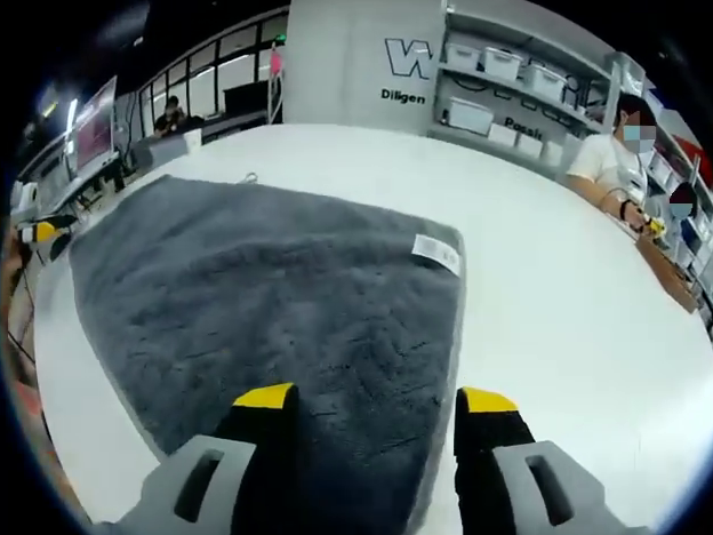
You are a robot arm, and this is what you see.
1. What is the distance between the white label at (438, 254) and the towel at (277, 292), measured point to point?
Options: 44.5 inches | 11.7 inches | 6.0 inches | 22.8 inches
6.0 inches
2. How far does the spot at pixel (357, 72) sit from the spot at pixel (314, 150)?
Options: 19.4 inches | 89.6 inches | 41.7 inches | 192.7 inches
89.6 inches
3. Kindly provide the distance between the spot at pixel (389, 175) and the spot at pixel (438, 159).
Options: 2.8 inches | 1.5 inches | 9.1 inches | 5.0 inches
9.1 inches
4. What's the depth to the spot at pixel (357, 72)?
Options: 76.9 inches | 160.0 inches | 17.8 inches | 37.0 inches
76.9 inches
